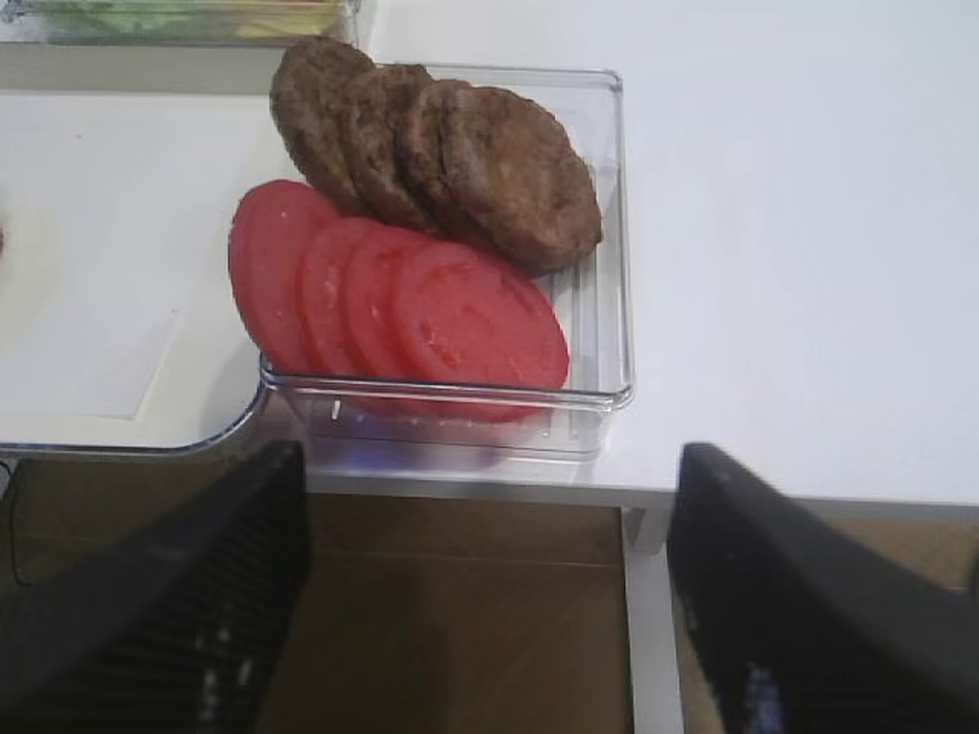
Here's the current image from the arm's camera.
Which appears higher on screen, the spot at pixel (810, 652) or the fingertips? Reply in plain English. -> In the photo, the fingertips appear higher than the spot at pixel (810, 652).
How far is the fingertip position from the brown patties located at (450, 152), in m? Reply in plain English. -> From the end effector fingertips to the brown patties located at (450, 152) it is 0.210 meters.
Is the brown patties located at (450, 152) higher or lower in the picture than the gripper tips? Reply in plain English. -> In the picture, the brown patties located at (450, 152) appears higher than the gripper tips.
